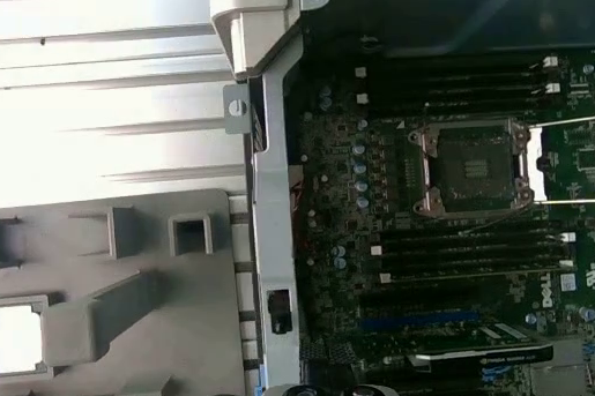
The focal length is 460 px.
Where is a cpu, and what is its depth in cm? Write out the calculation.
Pixel: (14, 338)
Edges: (10, 306), (15, 372)
Span in the image = sqrt((15 - 10)^2 + (372 - 306)^2) = 66 px
True span ≈ 5.0 cm
Distance = focal length * true span / span in the image = 460 * 5.0 / 66 = 34.8 cm
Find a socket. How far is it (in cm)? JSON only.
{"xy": [473, 169], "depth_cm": 35.9}
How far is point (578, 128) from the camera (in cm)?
36.5
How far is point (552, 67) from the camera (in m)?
0.35
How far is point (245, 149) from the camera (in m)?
0.36
